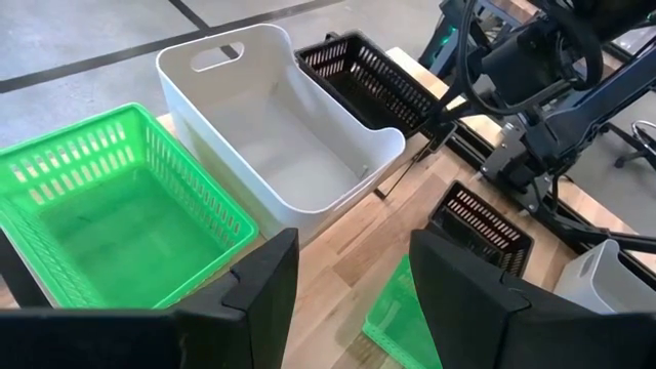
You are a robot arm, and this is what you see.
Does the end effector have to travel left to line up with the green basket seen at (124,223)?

Yes

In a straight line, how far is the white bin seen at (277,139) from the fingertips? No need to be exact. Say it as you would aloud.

Twenty-seven centimetres

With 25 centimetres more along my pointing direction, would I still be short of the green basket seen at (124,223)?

No

